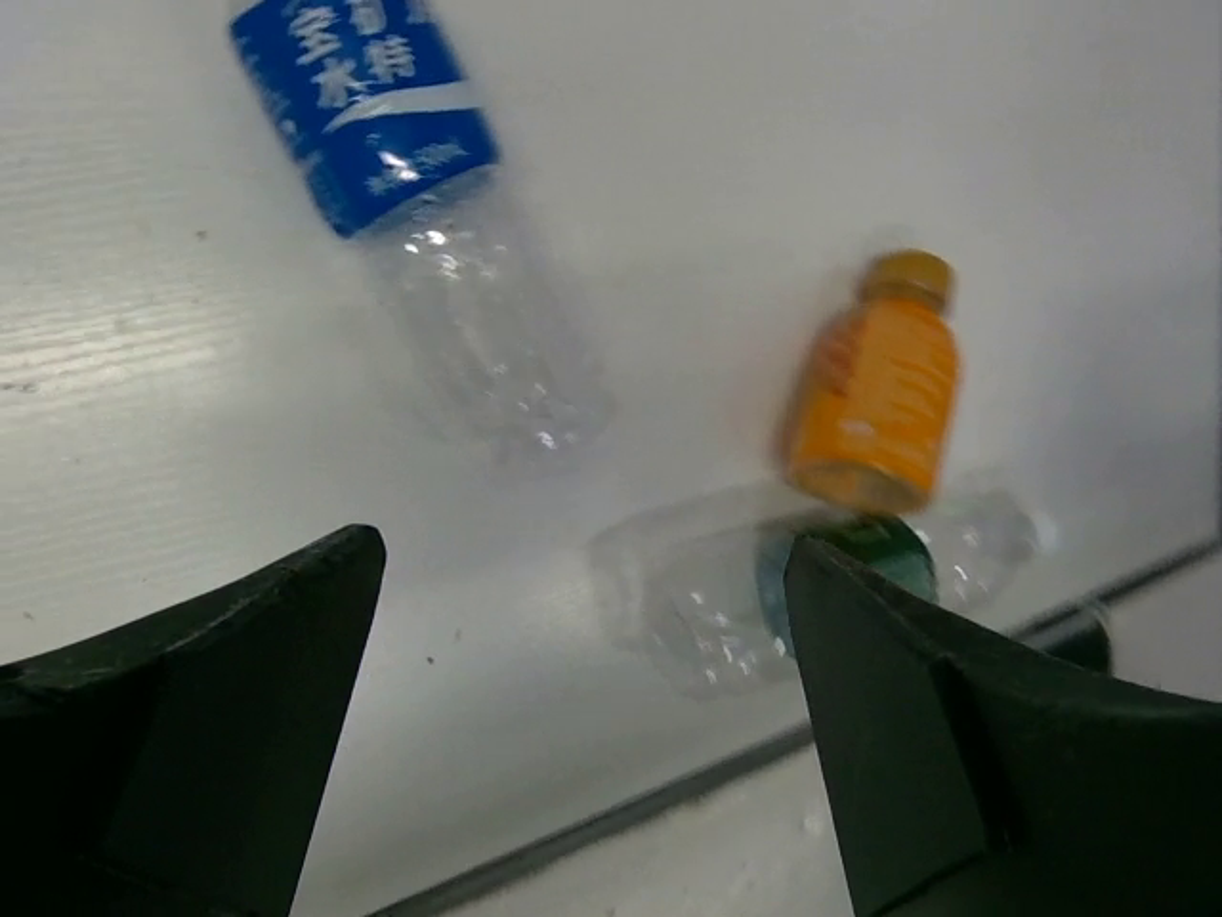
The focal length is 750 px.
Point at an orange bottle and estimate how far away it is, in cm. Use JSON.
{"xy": [871, 421], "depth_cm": 31.1}
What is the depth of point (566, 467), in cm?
32.7
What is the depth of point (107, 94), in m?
0.24
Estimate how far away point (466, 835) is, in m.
0.33
